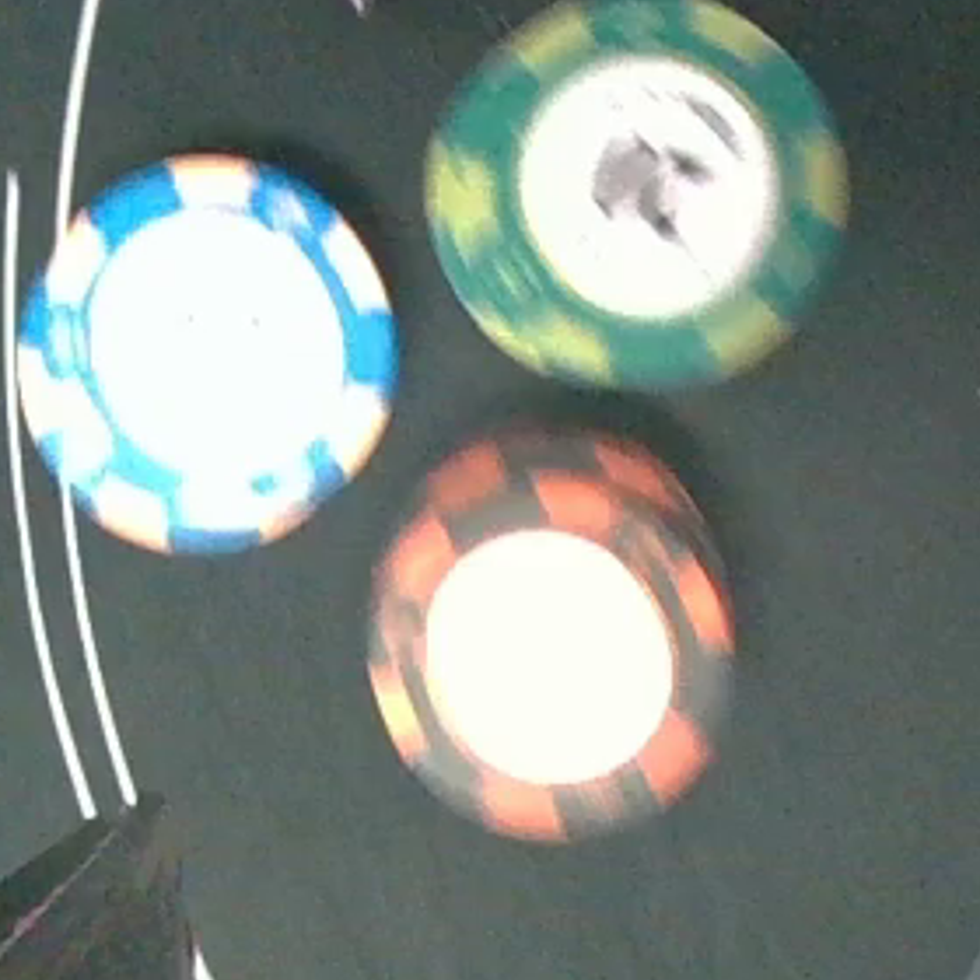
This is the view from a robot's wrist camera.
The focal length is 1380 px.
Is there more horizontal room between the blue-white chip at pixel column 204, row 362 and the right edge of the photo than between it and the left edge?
yes

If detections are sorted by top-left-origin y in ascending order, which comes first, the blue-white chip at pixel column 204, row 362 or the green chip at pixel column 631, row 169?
the green chip

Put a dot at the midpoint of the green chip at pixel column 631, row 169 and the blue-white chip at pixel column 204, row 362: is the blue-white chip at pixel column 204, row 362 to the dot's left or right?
left

